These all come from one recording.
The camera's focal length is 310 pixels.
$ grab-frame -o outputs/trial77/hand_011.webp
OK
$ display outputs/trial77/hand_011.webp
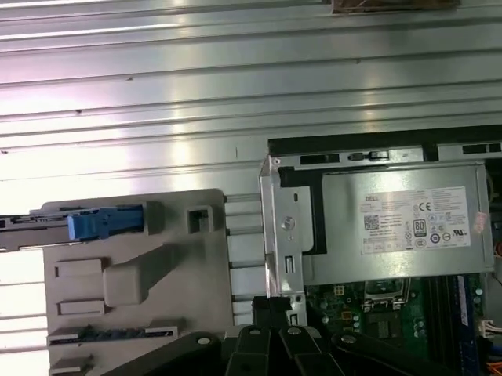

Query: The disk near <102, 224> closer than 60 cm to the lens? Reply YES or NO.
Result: YES
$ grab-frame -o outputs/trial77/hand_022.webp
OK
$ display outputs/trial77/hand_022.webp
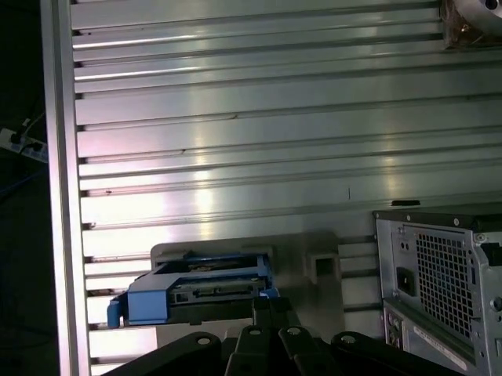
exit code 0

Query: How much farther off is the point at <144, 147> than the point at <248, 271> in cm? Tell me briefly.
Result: About 12.5 cm further away.
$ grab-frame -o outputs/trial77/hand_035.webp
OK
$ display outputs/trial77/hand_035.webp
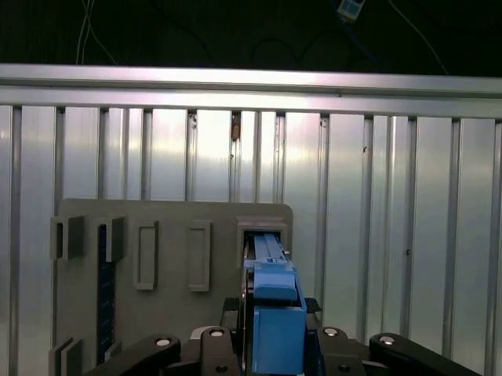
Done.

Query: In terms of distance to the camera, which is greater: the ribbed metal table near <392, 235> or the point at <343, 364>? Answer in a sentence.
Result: The ribbed metal table near <392, 235> is more distant.
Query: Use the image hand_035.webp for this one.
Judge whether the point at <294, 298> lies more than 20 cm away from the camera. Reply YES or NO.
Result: NO
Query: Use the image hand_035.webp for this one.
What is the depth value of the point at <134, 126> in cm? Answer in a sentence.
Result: The camera is 28.1 cm from the point at <134, 126>.
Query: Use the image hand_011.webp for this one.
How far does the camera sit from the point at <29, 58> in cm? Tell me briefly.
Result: Maybe 38.5 cm.
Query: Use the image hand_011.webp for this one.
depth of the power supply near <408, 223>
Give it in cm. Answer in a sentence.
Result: I'd say 21.8 cm.
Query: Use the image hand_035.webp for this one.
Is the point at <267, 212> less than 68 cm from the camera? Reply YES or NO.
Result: YES
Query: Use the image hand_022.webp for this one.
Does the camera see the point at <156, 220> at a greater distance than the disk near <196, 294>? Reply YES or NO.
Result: YES
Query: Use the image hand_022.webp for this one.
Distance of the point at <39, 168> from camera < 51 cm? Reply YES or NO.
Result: NO
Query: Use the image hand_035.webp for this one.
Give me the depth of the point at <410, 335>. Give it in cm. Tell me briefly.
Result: Estimated at 28.3 cm.
